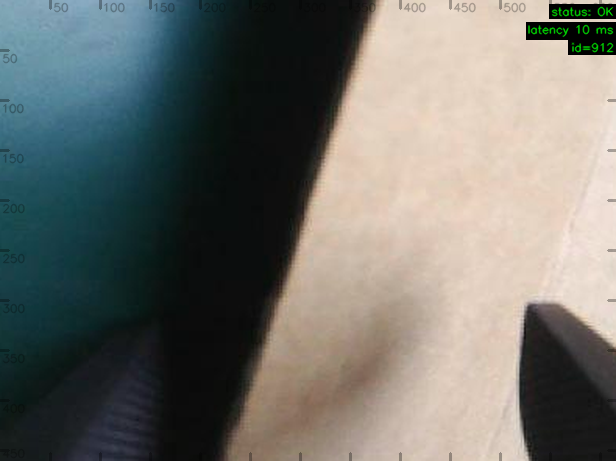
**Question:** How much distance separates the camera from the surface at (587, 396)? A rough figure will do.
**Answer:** approximately 0.09 metres

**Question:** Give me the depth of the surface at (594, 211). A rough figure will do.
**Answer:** approximately 0.19 metres

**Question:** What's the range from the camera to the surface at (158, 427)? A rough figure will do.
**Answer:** approximately 0.12 metres

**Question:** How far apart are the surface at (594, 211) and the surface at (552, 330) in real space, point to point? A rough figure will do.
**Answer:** approximately 0.09 metres

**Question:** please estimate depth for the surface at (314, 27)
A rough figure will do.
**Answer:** approximately 0.12 metres

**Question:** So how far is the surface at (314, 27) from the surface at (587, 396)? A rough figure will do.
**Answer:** approximately 0.07 metres

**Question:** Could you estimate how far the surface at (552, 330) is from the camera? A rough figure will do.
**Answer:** approximately 0.11 metres

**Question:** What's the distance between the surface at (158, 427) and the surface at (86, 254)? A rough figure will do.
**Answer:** approximately 0.03 metres

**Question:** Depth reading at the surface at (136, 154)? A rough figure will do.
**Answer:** approximately 0.11 metres

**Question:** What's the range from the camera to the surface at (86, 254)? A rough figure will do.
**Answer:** approximately 0.11 metres

